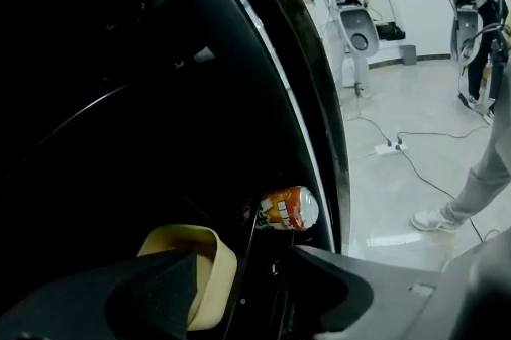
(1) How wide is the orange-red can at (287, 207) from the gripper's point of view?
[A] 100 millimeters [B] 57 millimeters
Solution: B
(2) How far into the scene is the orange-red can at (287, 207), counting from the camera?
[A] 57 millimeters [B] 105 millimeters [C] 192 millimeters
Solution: C
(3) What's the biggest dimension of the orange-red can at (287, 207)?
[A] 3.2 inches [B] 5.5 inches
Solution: A
